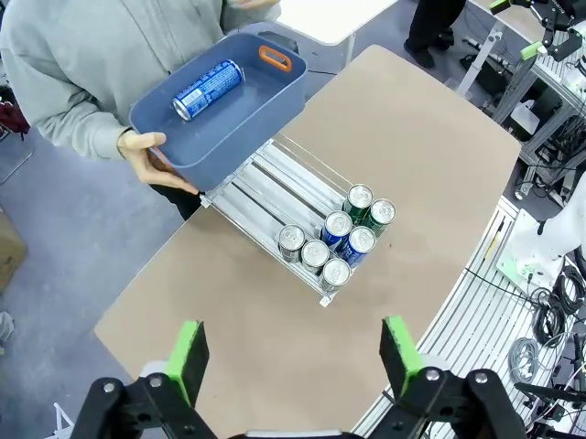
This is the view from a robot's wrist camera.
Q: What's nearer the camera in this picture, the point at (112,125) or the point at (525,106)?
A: point at (112,125)
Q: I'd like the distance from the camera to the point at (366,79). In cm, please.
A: 91.6
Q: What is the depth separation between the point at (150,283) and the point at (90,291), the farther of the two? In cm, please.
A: 84.1
